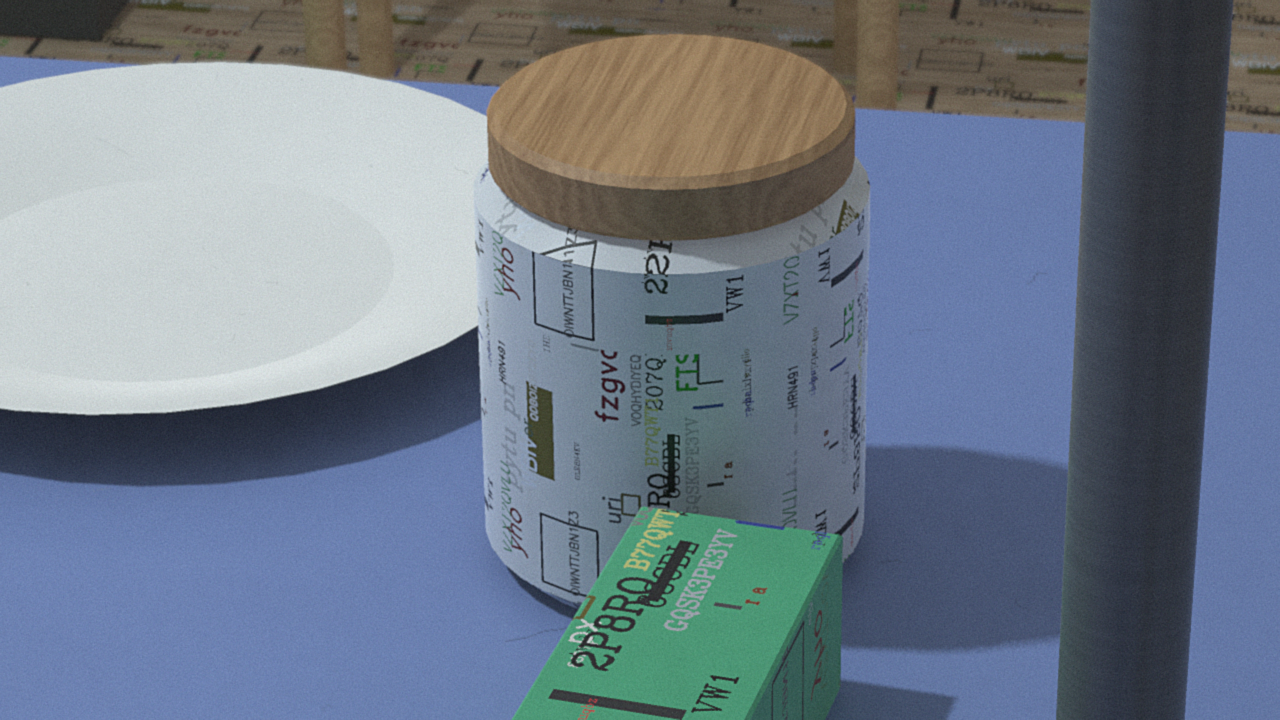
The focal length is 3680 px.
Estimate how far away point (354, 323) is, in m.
0.945
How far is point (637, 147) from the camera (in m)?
0.783
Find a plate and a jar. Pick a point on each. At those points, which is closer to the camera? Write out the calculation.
Plate: at (227, 233), depth ≈ 99.3 cm
Jar: at (669, 299), depth ≈ 77.7 cm
Comparison: 77.7 < 99.3
Answer: jar
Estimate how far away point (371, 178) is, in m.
1.013
